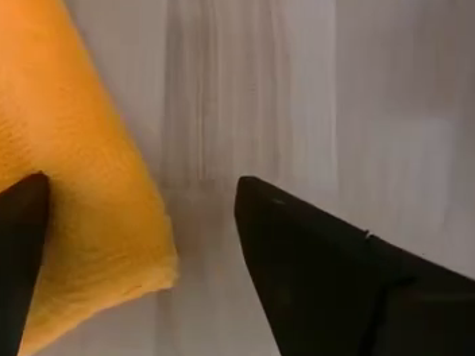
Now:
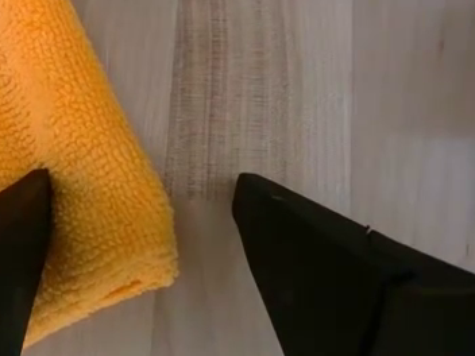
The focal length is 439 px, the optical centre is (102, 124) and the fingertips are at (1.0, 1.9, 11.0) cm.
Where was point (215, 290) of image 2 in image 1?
[216, 284]
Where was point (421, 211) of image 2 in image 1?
[400, 193]
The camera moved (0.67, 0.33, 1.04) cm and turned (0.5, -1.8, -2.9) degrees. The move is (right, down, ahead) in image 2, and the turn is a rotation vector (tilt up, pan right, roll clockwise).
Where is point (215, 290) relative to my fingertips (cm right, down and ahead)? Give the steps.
Same point in image 1: (216, 284)
Lens distortion: small
Without the rotation = (216, 284) rotated by (-0.5, 1.8, 2.9) degrees = (223, 296)
Disparity in x = 223 − 215 = 8 px, too small to triangulate
Depth ≈ 10.4 cm
Right of the camera = (x − centre x) × depth / focal length = (215 − 102) × 10.4 / 439 = 2.7 cm
Down from the camera = (y − centre y) × depth / focal length = (290 − 124) × 10.4 / 439 = 3.9 cm
Offset = (right, down, depth) − fingertips = (2.7, 3.9, 10.4) − (1.0, 1.9, 11.0) = (1.7, 2.0, -0.6) cm
Would closing now pinch that exact spot? maybe
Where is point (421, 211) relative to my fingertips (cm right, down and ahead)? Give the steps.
Same point in image 1: (400, 193)
Lens distortion: small
Without the rotation = (400, 193) rotated by (-0.5, 1.8, 2.9) degrees = (417, 214)
Disparity in x = 417 − 421 = -4 px, too small to triangulate
Depth ≈ 10.2 cm
Right of the camera = (x − centre x) × depth / focal length = (421 − 102) × 10.2 / 439 = 7.4 cm
Down from the camera = (y − centre y) × depth / focal length = (211 − 124) × 10.2 / 439 = 2.0 cm
Offset = (right, down, depth) − fingertips = (7.4, 2.0, 10.2) − (1.0, 1.9, 11.0) = (6.4, 0.1, -0.8) cm
Would closing now pinch that exact spot? no
